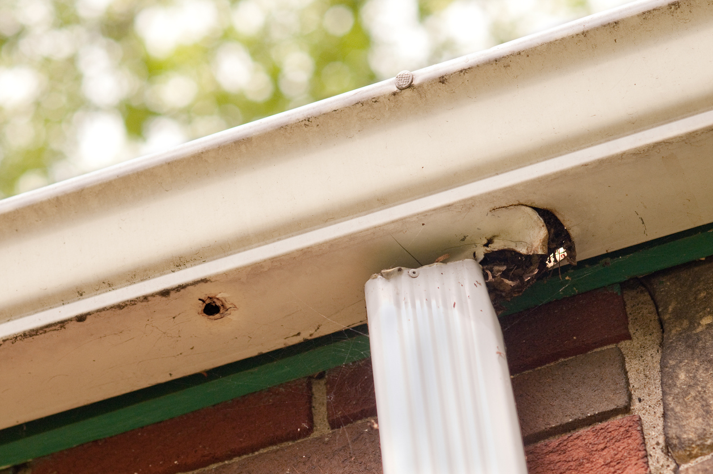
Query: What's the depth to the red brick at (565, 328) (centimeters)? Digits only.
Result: 46.7
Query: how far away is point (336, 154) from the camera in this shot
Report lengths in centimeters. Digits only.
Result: 41.5
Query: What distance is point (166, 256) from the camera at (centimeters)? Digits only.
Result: 42.2
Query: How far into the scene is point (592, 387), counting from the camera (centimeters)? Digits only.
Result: 44.2
